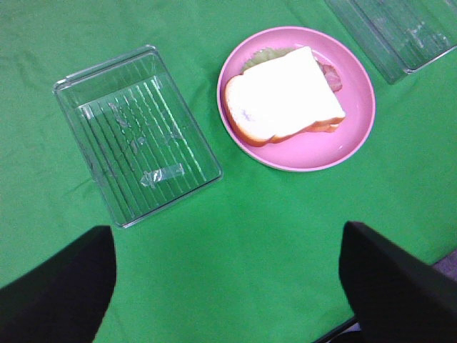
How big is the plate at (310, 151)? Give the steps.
True span ≈ 21.0 cm
Opposite edges: (217, 98), (374, 98)
Span in pixels = 374 - 217 = 157 px
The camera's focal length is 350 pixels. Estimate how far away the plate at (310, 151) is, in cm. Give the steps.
Distance from the camera = focal length * true span / span in pixels = 350 * 21.0 / 157 = 46.8 cm
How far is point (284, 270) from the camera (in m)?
0.429
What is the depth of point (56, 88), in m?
0.421
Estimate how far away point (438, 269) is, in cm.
45.7
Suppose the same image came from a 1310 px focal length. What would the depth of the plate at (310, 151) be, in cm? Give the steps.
Distance from the camera = focal length * true span / span in pixels = 1310 * 21.0 / 157 = 175.2 cm
